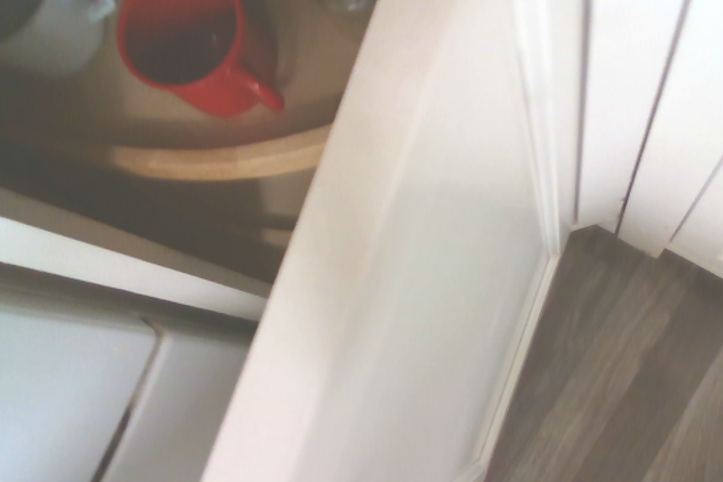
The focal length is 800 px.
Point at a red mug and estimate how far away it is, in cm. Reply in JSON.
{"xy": [188, 43], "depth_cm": 59.8}
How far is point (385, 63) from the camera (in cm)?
21.1
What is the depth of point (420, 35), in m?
0.211
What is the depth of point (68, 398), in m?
0.647
